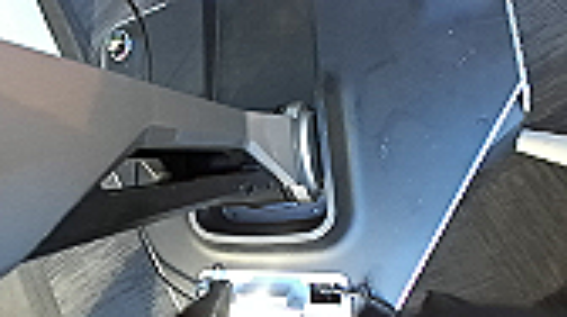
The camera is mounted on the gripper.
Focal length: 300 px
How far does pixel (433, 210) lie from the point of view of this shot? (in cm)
About 34.7 cm.
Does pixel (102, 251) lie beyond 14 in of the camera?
Yes.
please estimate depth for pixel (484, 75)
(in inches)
About 13.6 in.
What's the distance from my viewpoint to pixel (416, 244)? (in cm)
About 35.0 cm.
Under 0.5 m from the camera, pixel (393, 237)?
Yes.
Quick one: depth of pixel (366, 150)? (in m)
About 0.377 m.
